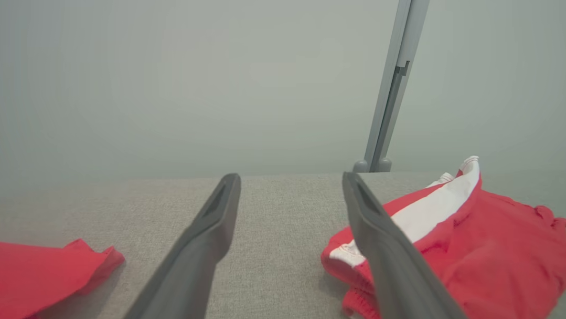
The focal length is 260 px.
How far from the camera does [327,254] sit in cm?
18.8

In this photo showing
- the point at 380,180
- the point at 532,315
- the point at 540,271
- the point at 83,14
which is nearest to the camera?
the point at 532,315

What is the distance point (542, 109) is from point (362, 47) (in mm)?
608

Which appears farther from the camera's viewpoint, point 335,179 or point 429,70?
point 429,70

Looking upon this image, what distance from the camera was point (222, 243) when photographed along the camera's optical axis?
0.081 m

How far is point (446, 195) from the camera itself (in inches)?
11.87

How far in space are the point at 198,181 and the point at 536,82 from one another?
35.54 inches

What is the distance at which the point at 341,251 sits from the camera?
0.183 metres

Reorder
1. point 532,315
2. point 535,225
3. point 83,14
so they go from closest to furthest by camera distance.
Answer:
point 532,315 < point 535,225 < point 83,14

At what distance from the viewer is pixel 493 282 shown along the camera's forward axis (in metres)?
0.160

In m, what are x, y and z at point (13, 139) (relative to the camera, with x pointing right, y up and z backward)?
(-0.576, 0.044, -0.551)

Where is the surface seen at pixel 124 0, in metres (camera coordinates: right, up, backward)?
(-0.285, 0.285, -0.467)

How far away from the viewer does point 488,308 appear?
135 mm

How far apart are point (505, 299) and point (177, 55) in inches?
23.35

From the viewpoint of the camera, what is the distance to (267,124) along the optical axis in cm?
62.1

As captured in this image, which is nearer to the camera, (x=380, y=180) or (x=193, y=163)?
(x=380, y=180)

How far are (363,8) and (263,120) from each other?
0.321 meters

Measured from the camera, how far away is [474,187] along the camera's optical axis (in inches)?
11.93

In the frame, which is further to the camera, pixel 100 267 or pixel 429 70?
pixel 429 70

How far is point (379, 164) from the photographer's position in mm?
738

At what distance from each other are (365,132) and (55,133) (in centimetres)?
71.4

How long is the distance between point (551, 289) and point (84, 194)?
498 mm

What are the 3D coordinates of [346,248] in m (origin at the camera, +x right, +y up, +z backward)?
(0.047, -0.065, -0.187)
